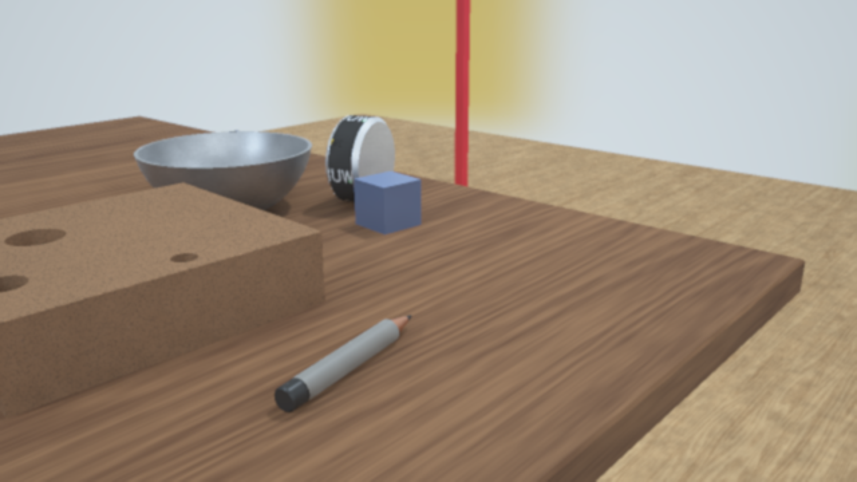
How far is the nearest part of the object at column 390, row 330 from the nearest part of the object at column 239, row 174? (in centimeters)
approximately 24.7 cm

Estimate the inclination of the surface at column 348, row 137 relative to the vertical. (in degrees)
approximately 43°

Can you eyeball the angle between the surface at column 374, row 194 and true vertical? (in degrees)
approximately 0°

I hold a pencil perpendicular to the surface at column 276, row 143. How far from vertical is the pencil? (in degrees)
approximately 72°

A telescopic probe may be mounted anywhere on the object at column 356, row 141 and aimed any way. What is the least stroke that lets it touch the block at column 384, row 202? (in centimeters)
approximately 2.2 cm

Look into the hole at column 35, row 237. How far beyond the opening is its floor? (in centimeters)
approximately 1.0 cm

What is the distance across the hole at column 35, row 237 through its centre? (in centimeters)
approximately 3.6 cm

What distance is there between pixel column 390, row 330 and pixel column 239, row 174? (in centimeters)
approximately 26.8 cm

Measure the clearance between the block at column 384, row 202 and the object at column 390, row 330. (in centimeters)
approximately 18.6 cm

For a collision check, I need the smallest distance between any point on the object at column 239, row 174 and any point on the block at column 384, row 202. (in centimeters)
approximately 5.8 cm

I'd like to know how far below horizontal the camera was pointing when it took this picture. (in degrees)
approximately 19°

